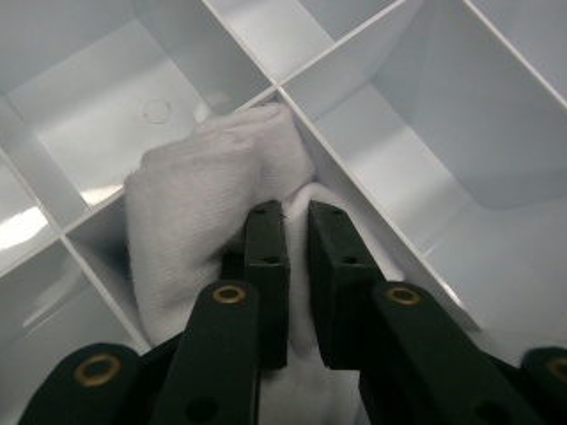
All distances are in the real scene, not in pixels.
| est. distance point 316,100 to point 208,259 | 11.9 cm |
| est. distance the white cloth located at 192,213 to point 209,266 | 2.2 cm |
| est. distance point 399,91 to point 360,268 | 17.5 cm |
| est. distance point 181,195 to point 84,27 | 15.8 cm |
